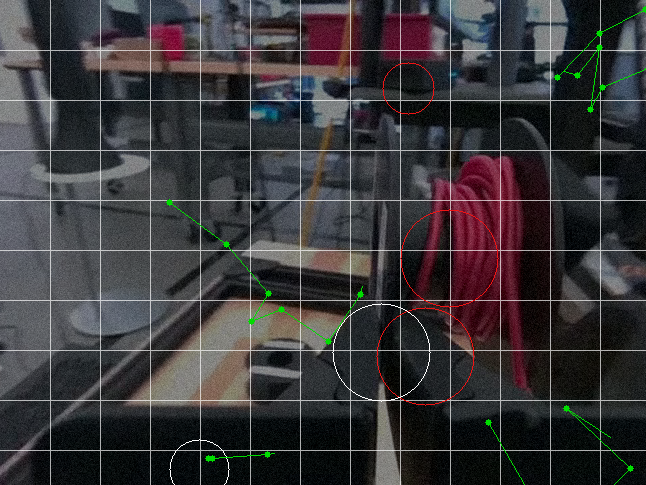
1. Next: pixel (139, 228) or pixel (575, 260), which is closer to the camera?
pixel (575, 260)
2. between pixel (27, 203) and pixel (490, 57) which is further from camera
pixel (27, 203)
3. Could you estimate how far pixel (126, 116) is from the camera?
roughly 3.32 m
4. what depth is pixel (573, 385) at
roughly 0.14 m
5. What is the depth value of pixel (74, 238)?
roughly 2.59 m
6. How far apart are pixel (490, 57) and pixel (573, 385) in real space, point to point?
roughly 0.98 m
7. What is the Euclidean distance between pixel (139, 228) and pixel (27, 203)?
roughly 1.07 m
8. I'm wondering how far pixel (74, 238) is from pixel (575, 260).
roughly 2.89 m
